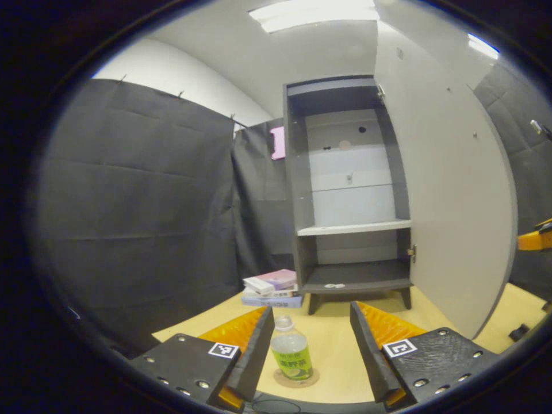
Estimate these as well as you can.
Is distance camera to the spot at (279, 153) smaller than 300 centimetres?
Yes
The spot at (360, 75) is how far from the spot at (188, 127)? In cm, please. Reply in plain English.
The distance is about 122.1 centimetres.
Checking: how far is the spot at (181, 230) from my camera right now? In cm, please. Reply in plain English.
Its depth is about 100.2 centimetres.
Which is further off, the spot at (171, 298) or the spot at (360, 75)? Reply in plain English.
It's the spot at (171, 298).
